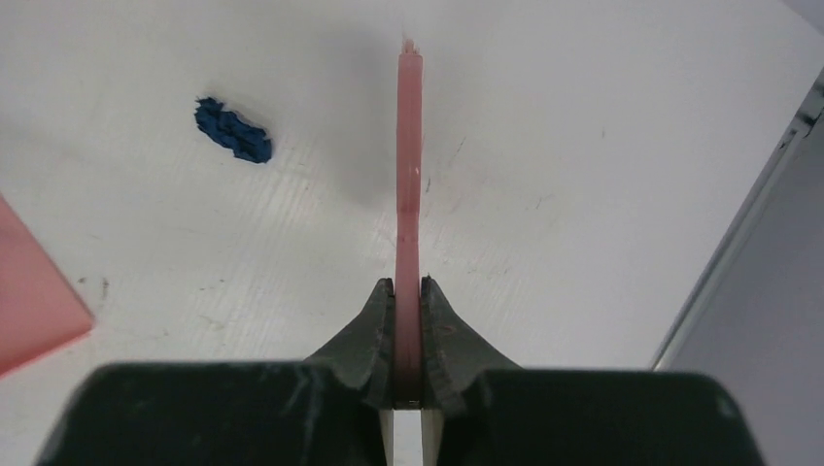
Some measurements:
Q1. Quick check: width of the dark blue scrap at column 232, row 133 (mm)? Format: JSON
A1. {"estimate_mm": 23}

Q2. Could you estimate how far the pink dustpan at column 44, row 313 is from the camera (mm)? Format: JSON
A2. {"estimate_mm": 317}

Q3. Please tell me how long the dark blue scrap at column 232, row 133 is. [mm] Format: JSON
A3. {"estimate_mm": 62}

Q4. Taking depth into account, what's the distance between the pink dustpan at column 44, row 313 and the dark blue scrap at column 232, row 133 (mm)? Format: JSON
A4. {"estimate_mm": 200}

